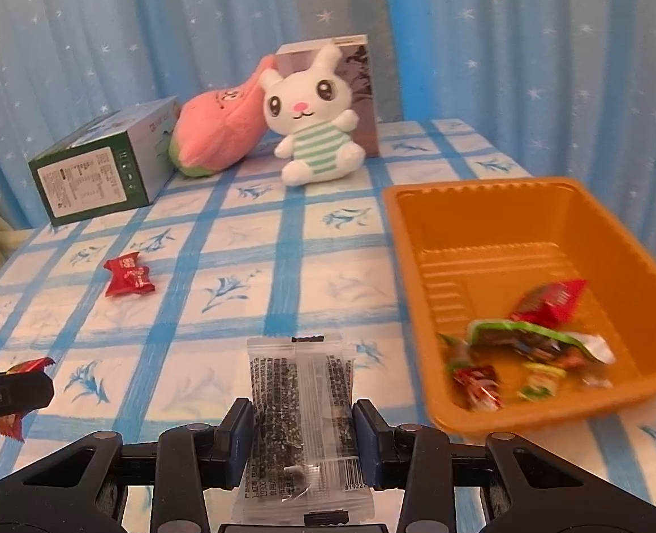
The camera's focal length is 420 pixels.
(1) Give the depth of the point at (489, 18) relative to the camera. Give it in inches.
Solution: 26.0 in.
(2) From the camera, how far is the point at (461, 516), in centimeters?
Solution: 18.9 cm.
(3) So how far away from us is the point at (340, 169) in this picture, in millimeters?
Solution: 567 mm.
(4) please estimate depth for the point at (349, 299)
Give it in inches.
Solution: 15.2 in.
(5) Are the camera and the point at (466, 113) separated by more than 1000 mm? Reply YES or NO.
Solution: NO.
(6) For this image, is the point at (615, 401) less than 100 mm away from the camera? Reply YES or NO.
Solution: NO.
